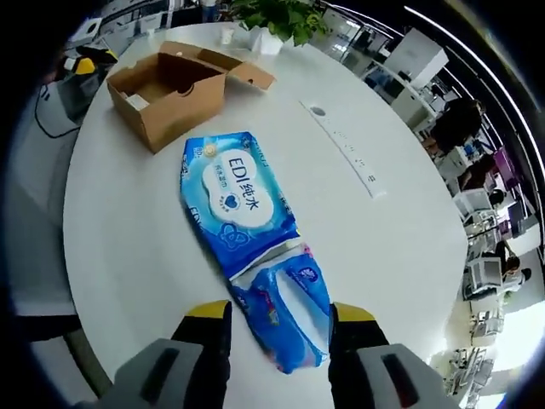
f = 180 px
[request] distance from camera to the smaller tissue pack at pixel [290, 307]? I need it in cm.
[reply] 15
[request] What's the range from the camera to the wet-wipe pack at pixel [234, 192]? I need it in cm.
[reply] 20
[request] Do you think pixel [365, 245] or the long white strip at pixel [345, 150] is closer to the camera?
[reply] pixel [365, 245]
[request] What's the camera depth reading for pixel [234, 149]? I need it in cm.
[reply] 23
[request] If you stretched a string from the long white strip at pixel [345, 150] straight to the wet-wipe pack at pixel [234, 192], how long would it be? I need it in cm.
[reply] 27
